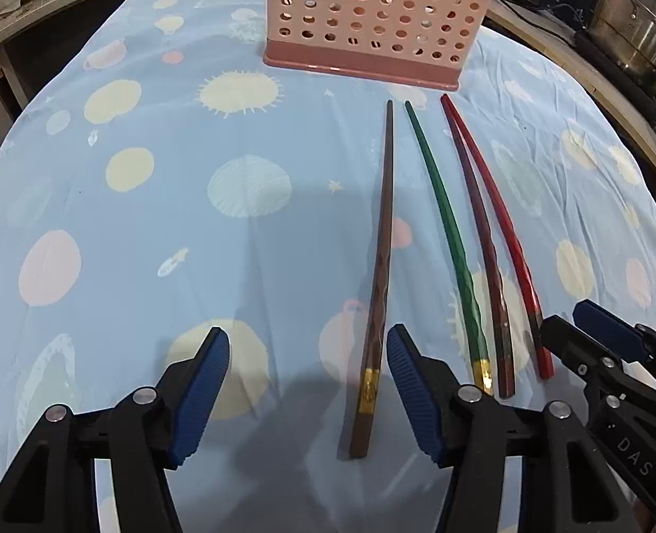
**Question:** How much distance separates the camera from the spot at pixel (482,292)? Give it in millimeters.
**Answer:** 172 mm

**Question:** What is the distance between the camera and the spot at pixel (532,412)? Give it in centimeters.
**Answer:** 7.3 cm

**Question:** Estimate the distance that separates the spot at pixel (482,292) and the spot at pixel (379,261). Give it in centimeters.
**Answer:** 6.4 cm

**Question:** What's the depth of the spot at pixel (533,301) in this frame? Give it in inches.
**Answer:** 6.8 in

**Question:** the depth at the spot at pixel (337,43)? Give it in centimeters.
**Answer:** 22.5 cm

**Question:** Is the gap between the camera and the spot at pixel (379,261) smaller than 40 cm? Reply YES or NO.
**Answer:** YES

